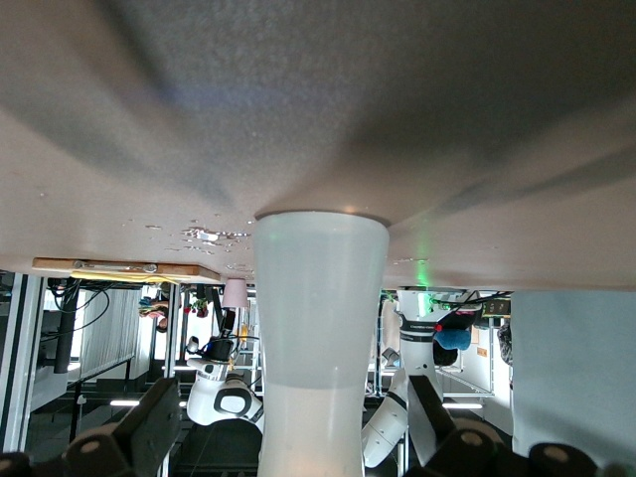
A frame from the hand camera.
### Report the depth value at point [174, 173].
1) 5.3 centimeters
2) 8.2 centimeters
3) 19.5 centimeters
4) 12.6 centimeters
4

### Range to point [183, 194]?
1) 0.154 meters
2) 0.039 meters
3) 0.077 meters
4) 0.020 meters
1

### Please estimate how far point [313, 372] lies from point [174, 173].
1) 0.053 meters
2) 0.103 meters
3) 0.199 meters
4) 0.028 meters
2

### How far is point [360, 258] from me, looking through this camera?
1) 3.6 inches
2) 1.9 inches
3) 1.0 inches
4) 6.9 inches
4

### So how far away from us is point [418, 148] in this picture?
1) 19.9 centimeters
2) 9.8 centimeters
2

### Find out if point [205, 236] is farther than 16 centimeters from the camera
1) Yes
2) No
1

